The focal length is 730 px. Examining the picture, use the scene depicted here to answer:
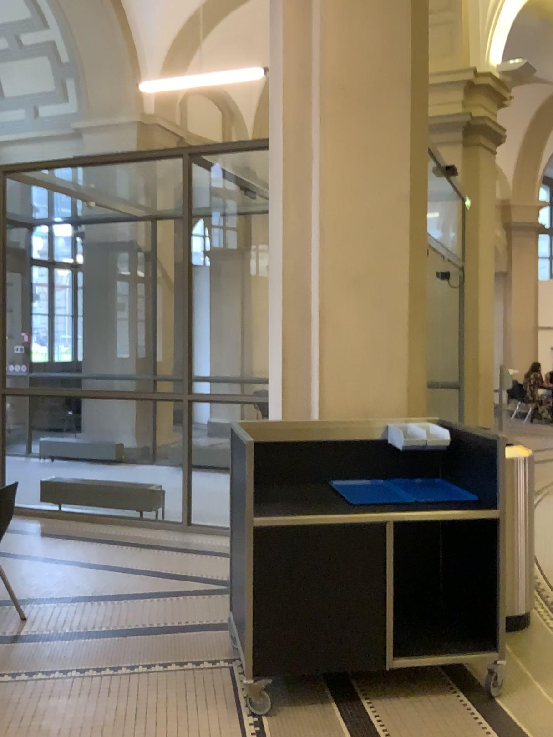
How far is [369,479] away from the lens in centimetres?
391

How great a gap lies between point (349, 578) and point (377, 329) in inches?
57.0

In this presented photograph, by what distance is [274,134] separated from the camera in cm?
428

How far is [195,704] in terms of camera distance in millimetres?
3284

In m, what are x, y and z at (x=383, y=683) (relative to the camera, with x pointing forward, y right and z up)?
(3.46, 0.50, -1.46)

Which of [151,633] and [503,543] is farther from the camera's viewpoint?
[151,633]

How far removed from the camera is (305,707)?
10.7ft

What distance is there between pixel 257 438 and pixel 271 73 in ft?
7.04

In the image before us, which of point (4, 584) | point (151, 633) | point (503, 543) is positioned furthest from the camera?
point (4, 584)

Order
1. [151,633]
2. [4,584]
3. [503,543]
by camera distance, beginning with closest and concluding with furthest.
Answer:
[503,543]
[151,633]
[4,584]

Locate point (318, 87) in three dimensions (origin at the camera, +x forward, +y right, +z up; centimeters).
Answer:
(409, 24, 159)

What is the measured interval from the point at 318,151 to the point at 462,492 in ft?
6.59

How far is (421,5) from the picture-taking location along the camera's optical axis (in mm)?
4130

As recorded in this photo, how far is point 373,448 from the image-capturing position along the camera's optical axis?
4008 mm

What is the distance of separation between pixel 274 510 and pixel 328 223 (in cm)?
160

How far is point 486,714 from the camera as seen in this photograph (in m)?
3.21

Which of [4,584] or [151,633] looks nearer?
[151,633]

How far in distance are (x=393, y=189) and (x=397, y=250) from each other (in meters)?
0.35

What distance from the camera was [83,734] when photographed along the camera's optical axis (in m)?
3.04

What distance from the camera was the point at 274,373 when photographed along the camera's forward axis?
4367mm

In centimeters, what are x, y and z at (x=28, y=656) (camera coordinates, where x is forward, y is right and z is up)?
(377, -125, -146)

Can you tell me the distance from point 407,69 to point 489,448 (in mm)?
2186
